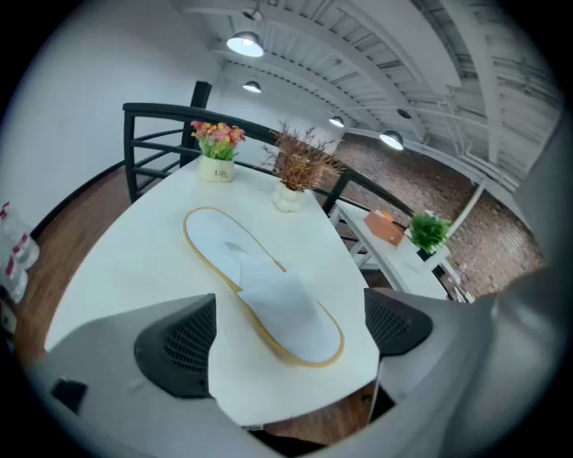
### Estimate depth: point column 273, row 318. Tell me briefly.
It's 191 mm away.

### Roughly how far is point column 306, row 106 from point column 212, row 161 in the actual scene? Tell me briefly.
Close to 5953 mm.

### distance camera point column 223, row 118
Tell me briefly.
556 mm from the camera.

